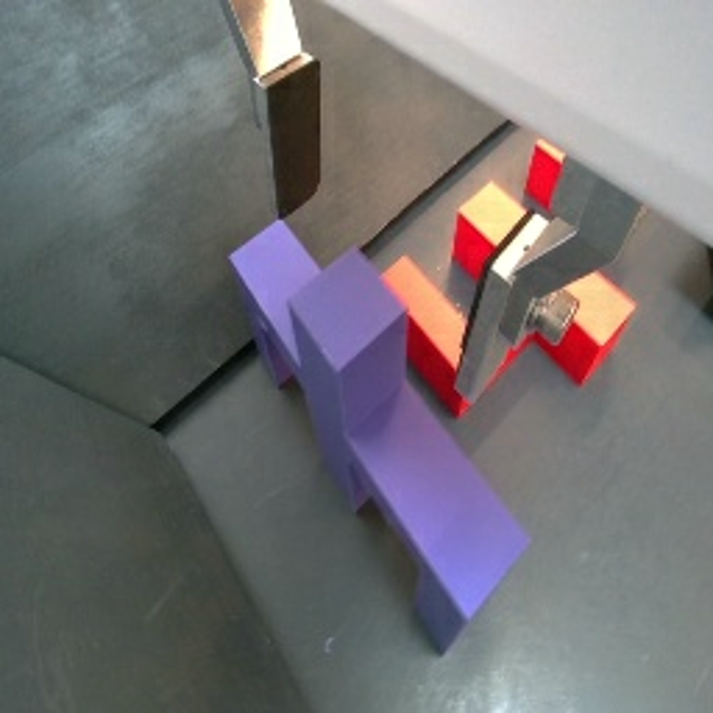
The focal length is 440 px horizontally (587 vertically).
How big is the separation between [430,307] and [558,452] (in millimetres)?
88

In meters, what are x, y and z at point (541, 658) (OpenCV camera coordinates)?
(0.085, 0.098, 0.189)

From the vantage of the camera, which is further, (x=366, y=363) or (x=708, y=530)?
(x=708, y=530)

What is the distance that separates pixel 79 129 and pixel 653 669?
32.9 cm

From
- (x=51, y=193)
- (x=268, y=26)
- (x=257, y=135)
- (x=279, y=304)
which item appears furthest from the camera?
(x=257, y=135)

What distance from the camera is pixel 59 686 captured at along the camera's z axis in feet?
0.45

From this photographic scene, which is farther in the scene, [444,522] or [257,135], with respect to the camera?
[257,135]

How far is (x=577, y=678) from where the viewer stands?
18.5 centimetres

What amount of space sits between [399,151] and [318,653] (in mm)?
232

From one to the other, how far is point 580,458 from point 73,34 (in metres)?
0.31

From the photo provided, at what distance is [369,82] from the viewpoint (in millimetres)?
282

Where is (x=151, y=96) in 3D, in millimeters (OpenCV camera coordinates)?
(-106, -107, 234)

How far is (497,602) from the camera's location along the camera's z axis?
20.0 centimetres

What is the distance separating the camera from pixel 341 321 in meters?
0.15

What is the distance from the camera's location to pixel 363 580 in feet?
0.68

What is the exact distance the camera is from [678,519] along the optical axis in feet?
0.69

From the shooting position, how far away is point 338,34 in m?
0.27

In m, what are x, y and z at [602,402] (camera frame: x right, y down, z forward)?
(0.140, 0.018, 0.239)

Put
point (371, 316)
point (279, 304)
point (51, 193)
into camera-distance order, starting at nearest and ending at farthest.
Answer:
point (371, 316) < point (279, 304) < point (51, 193)

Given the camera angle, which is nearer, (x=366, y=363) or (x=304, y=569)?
(x=366, y=363)

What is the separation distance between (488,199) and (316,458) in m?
0.16

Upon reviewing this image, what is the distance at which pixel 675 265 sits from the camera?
275 millimetres

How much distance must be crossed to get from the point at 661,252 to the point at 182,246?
0.30m
